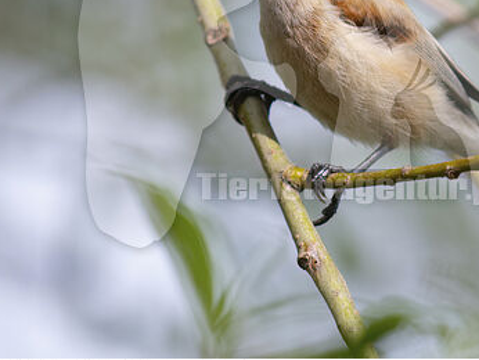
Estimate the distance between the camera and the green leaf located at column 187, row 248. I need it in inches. 9.2 inches.
